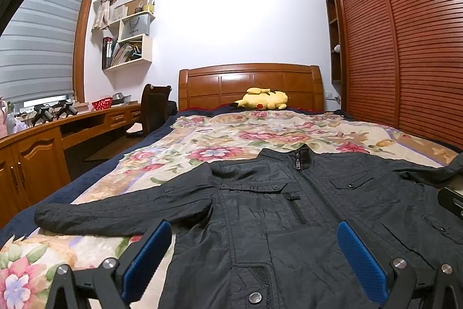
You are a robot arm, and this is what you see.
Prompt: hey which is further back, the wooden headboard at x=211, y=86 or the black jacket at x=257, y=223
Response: the wooden headboard

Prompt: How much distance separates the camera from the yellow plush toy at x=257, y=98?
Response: about 1644 mm

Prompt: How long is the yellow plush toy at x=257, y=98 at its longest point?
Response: about 386 mm

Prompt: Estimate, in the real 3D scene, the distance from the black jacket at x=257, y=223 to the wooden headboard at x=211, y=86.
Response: about 1758 mm

